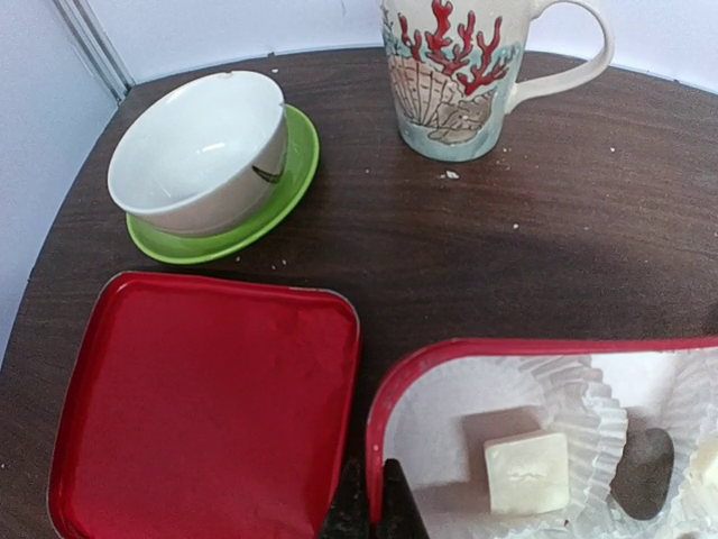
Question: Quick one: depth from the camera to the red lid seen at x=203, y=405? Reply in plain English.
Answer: Measured from the camera, the red lid seen at x=203, y=405 is 0.187 meters away.

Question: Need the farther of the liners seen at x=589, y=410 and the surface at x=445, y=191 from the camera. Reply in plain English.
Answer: Between the surface at x=445, y=191 and the liners seen at x=589, y=410, the one that lies farther from the camera is the surface at x=445, y=191.

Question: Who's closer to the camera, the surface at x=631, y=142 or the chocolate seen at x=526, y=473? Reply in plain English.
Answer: Between the surface at x=631, y=142 and the chocolate seen at x=526, y=473, the one that comes first in depth is the chocolate seen at x=526, y=473.

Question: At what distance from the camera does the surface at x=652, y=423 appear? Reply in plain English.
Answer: The photo places the surface at x=652, y=423 at a depth of 0.106 meters.

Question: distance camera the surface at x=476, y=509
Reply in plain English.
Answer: Measured from the camera, the surface at x=476, y=509 is 0.099 meters away.

